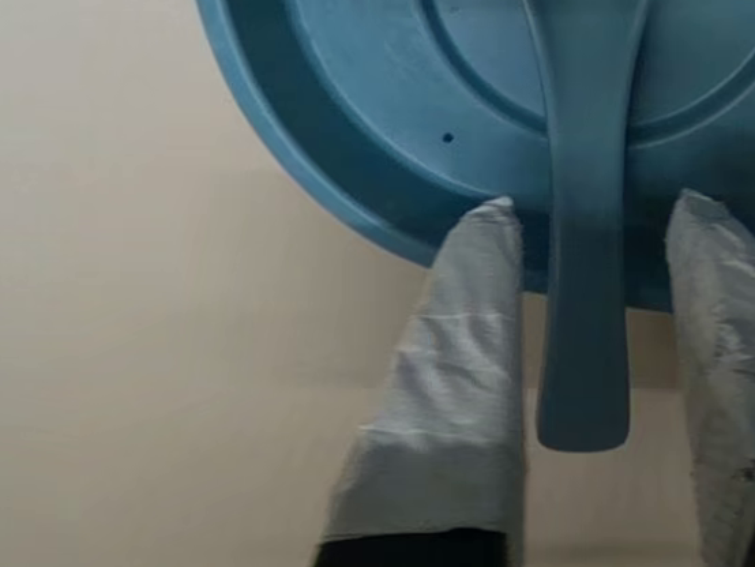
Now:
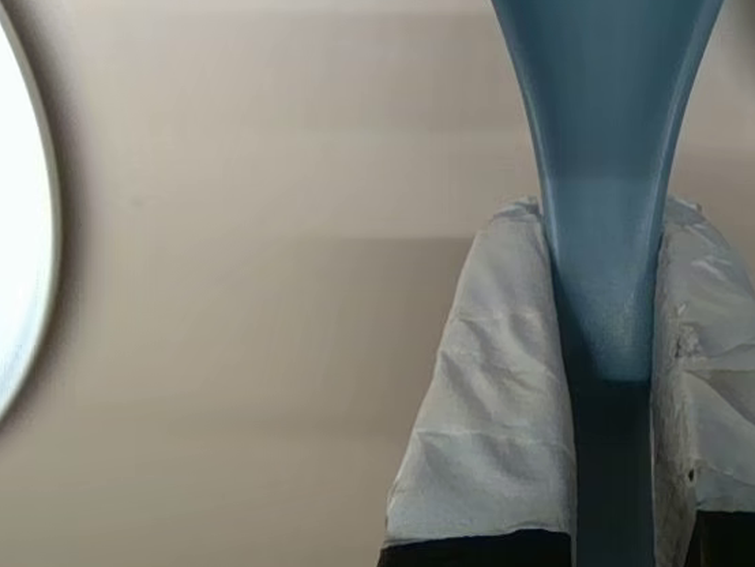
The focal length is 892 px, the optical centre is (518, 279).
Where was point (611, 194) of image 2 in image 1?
moved
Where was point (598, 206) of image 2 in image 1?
moved
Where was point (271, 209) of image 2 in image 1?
out of view
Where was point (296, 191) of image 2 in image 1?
out of view
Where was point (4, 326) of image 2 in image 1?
out of view
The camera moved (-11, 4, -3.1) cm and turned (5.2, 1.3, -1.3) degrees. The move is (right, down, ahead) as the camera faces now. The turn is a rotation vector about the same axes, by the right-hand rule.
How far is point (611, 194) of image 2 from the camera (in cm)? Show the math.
In image 1: it moved, so can't triangulate
Depth ≈ 11.7 cm
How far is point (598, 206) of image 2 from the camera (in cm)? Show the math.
In image 1: it moved, so can't triangulate
Depth ≈ 11.7 cm
